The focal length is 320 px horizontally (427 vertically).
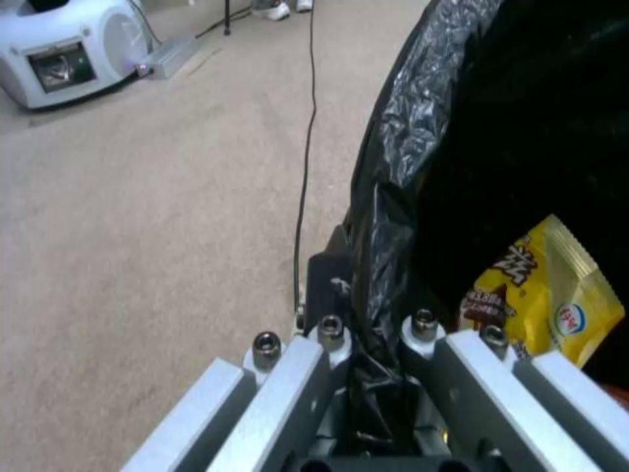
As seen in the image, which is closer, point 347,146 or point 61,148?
point 347,146

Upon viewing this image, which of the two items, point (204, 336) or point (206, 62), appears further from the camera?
point (206, 62)

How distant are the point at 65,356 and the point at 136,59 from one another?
96.4 centimetres

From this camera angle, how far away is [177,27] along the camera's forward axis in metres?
1.515

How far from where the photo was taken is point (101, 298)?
54.4cm

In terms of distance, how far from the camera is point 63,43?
985 millimetres

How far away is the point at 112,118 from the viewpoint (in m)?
0.994

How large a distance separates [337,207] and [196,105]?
0.607 meters

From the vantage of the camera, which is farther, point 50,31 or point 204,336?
point 50,31

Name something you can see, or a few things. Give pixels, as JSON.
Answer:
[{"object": "thin black plastic liner", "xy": [400, 131]}]

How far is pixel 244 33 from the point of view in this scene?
1355 millimetres

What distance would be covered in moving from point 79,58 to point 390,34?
106.3cm

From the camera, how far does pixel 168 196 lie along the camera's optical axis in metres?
0.703

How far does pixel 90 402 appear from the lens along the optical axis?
1.411ft

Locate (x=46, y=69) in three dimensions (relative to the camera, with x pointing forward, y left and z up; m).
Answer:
(1.002, 0.850, 0.405)

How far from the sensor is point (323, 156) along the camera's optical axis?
73.3cm

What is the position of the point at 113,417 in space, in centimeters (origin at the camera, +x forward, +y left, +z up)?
(41.2, 26.2, -17.5)

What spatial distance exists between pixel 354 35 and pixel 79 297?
3.562 feet
